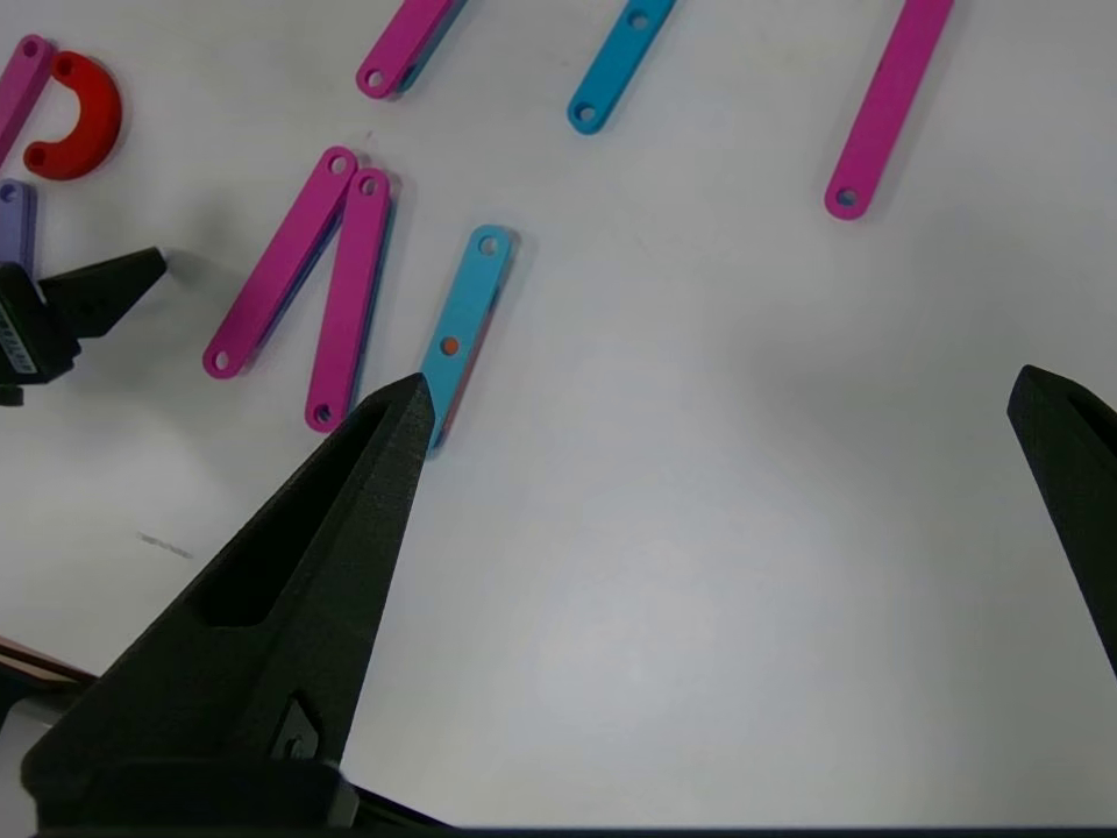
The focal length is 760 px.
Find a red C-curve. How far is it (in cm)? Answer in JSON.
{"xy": [91, 114], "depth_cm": 39.3}
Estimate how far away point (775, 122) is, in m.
0.349
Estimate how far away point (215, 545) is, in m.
0.375
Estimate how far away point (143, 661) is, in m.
0.076
